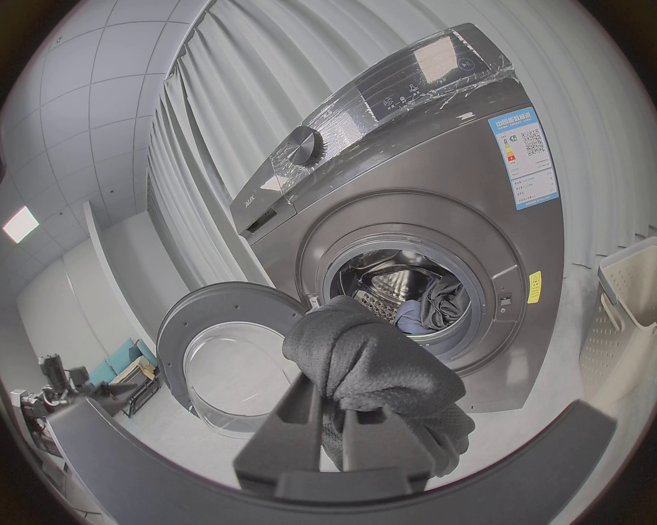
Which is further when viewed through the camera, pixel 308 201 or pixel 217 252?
pixel 217 252

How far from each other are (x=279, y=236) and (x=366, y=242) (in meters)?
0.19

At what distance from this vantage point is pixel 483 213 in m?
0.18

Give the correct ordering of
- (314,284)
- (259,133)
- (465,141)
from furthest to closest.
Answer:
(259,133) > (314,284) > (465,141)

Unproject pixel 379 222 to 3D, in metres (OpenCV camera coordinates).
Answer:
(0.077, -0.061, 0.262)

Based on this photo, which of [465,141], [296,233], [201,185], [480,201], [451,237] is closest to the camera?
[465,141]

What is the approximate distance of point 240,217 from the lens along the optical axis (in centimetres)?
40.6

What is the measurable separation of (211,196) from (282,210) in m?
1.32

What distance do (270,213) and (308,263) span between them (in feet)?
0.44

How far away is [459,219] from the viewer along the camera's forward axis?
19.7 cm

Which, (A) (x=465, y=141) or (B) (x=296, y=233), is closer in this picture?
(A) (x=465, y=141)

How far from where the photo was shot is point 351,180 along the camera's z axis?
240 millimetres

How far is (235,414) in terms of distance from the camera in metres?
0.36

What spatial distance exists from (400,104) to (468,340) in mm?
394

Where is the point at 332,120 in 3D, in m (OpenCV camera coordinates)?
(0.005, -0.198, 0.208)

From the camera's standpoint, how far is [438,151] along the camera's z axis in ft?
0.55

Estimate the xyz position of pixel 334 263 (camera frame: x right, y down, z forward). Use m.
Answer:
(0.011, 0.001, 0.338)

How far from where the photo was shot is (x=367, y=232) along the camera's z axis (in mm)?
282

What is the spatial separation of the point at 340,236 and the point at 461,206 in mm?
193

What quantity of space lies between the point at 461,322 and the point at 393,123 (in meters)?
0.40

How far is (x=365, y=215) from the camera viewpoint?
267mm

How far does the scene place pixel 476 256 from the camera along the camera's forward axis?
0.21 meters

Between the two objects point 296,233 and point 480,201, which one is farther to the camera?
point 296,233
